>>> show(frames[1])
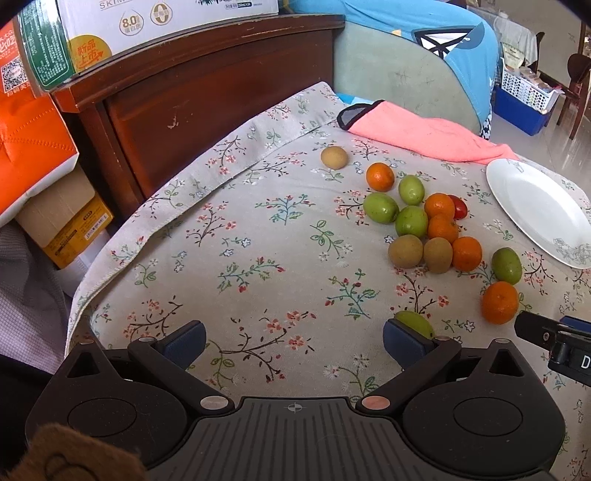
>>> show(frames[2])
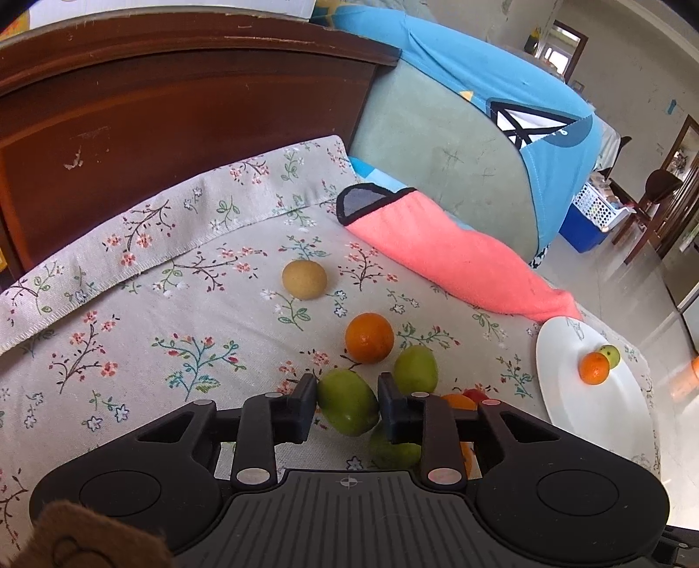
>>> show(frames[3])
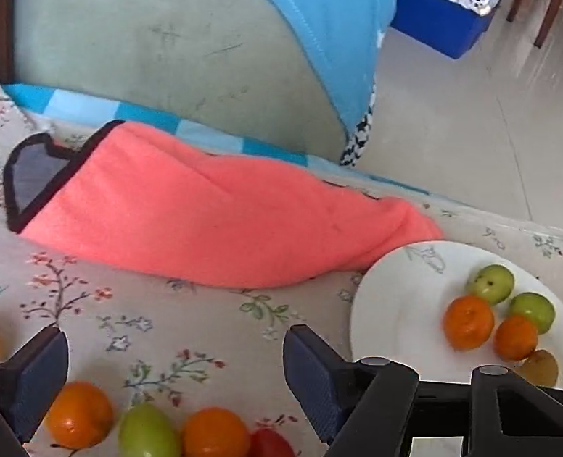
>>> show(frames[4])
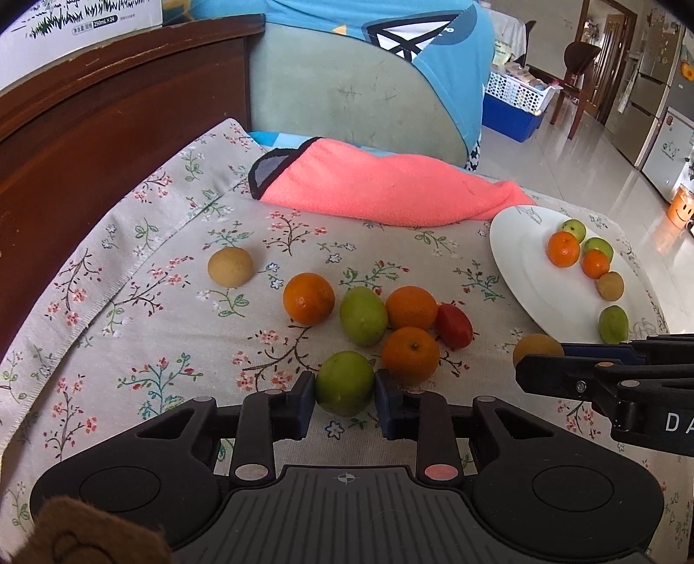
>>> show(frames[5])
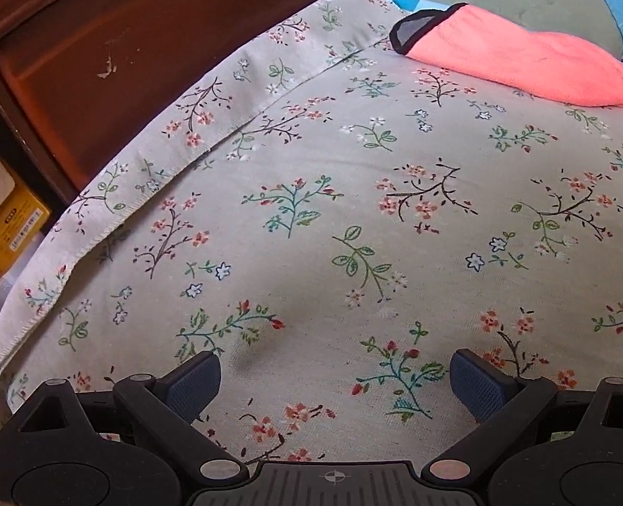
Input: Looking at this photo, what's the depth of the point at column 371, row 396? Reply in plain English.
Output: Its depth is about 0.155 metres.
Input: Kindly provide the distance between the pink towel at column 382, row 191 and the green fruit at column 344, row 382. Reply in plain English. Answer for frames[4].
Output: Roughly 0.186 metres.
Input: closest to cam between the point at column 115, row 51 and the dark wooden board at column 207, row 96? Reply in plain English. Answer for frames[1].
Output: The point at column 115, row 51 sits closer.
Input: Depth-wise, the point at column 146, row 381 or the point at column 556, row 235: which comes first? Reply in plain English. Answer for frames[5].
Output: I'd say the point at column 146, row 381.
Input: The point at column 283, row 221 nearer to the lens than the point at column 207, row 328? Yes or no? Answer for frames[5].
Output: No.
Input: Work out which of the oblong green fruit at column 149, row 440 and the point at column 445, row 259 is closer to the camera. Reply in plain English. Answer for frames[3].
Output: The oblong green fruit at column 149, row 440, by the look of it.
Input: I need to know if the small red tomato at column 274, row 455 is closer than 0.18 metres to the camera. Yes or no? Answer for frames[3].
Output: No.
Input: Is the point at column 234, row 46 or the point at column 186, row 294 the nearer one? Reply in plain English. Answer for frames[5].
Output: I'd say the point at column 186, row 294.
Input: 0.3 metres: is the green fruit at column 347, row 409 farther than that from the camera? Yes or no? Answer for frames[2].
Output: No.
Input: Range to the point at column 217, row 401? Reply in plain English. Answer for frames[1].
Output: 0.061 metres.
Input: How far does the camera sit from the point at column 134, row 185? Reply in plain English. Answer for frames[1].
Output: Depth: 0.268 metres.
